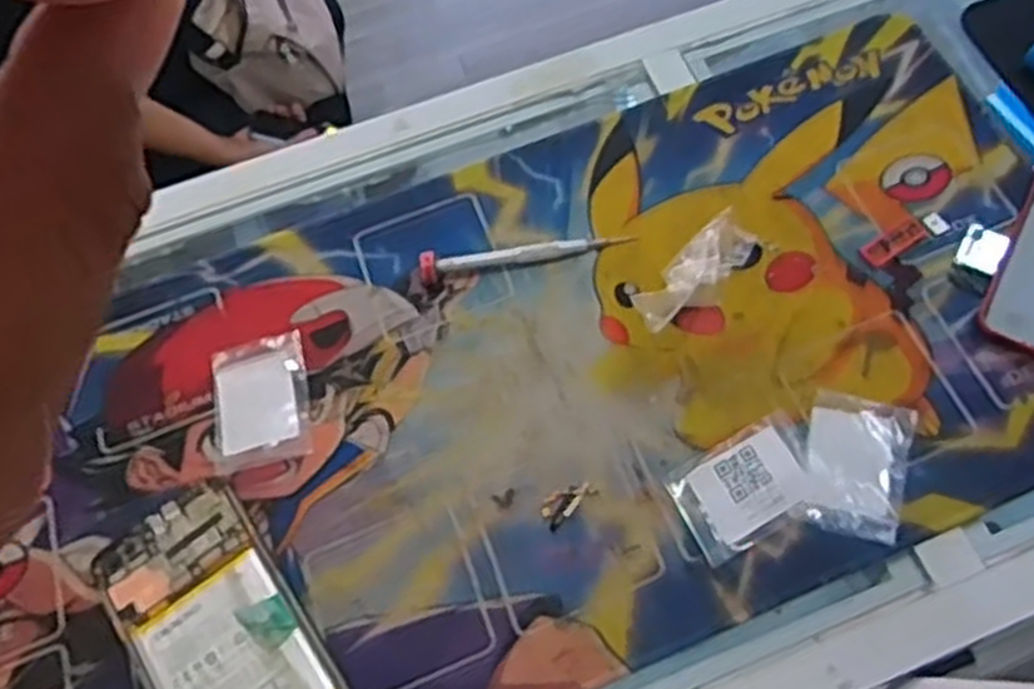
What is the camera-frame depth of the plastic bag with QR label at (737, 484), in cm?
46.8
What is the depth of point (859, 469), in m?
0.465
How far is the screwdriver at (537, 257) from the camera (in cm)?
53.9
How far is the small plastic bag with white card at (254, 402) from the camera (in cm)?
50.9
